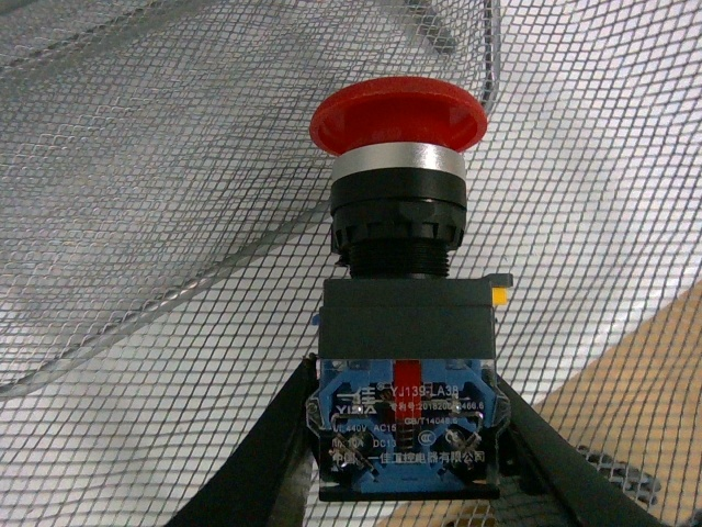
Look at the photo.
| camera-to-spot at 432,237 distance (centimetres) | 8.4 |
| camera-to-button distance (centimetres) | 8.6 |
